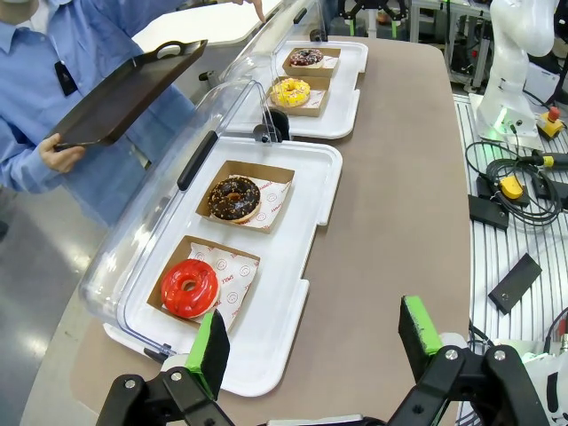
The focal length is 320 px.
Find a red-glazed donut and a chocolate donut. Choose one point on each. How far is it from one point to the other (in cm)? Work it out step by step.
Red-glazed donut: pixel (186, 303), depth: about 43.8 cm
Chocolate donut: pixel (233, 201), depth: about 54.5 cm
Difference in the image plane: about 16.1 cm
Depth difference = 54.5 - 43.8 = 10.7 cm
Total distance = sqrt(difference in the image plane^2 + depth difference^2) = sqrt(16.1^2 + 10.7^2) = 19.3 cm
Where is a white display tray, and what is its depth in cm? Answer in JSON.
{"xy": [263, 330], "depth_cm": 43.3}
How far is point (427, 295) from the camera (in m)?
0.435
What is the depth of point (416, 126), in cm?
64.7
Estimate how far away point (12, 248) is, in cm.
179.2
